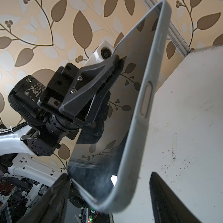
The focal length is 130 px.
Find the depth of the phone case @ (146,115).
66 millimetres
Find the depth of the spot at pixel (31,86).
223 millimetres
Find the depth of the spot at pixel (151,96).
71 millimetres
Find the depth of the spot at pixel (13,67).
595 millimetres
Find the depth of the spot at pixel (99,67).
157 millimetres
